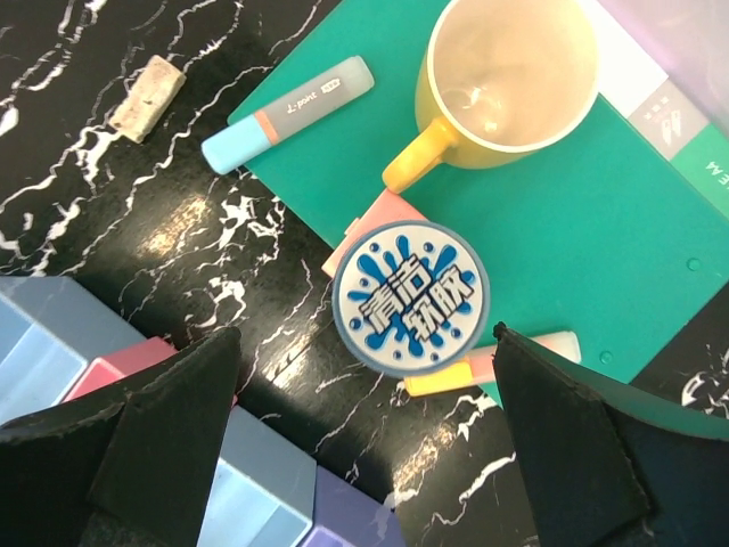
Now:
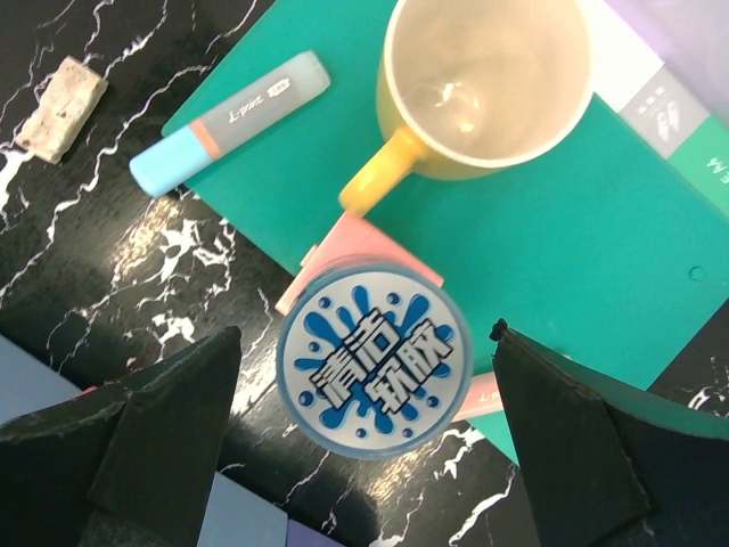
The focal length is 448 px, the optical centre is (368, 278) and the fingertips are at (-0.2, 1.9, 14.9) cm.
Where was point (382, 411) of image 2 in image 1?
[414, 338]
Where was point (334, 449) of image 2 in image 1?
[374, 368]
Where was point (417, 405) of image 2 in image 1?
[443, 335]
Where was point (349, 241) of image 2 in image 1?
[388, 212]
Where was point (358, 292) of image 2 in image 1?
[401, 240]
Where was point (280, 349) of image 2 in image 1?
[337, 283]
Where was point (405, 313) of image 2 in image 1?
[436, 259]
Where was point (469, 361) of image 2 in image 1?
[487, 300]
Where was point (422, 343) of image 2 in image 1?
[449, 284]
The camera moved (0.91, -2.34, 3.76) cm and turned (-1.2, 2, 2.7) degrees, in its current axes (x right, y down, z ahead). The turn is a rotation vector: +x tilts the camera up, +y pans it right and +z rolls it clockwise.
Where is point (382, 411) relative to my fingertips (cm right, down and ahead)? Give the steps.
Same point in image 1: (414, 338)
Lens distortion: small
Corrected for the turn = (414, 338) rotated by (1.2, -2, -2.7) degrees = (401, 326)
Disparity in y = 326 - 411 = -85 px
Pixels from centre = 326 - 278 = 48 px
Depth = (focal length * move down - pixels from centre * move ahead) / disparity = (448 * (-2.34) - 48 * 3.76) / (-85) = (-1048.32 - 180.48) / (-85) = -1228.8 / (-85) = 14.5 cm
Right of the camera = (x - centre x) * depth / focal length = (382 - 368) * 14.5 / 448 = 0.5 cm
Down from the camera = (y - centre y) * depth / focal length = (411 - 278) * 14.5 / 448 = 4.3 cm
From the fingertips = (right, down, depth) - fingertips = (0.5, 4.3, 14.5) - (-0.2, 1.9, 14.9) = (0.7, 2.4, -0.4) cm
Is that point where the fingertips would close? maybe
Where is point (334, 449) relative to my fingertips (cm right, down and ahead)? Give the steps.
Same point in image 1: (374, 368)
Lens distortion: small
Corrected for the turn = (374, 368) rotated by (1.2, -2, -2.7) degrees = (362, 358)
Disparity in y = 358 - 449 = -91 px
Pixels from centre = 358 - 278 = 80 px
Depth = (focal length * move down - pixels from centre * move ahead) / disparity = (448 * (-2.34) - 80 * 3.76) / (-91) = (-1048.32 - 300.8) / (-91) = -1349.12 / (-91) = 14.8 cm
Right of the camera = (x - centre x) * depth / focal length = (334 - 368) * 14.8 / 448 = -1.1 cm
Down from the camera = (y - centre y) * depth / focal length = (449 - 278) * 14.8 / 448 = 5.6 cm
From the fingertips = (right, down, depth) - fingertips = (-1.1, 5.6, 14.8) - (-0.2, 1.9, 14.9) = (-0.9, 3.7, -0.1) cm
Is that point where the fingertips would close? no
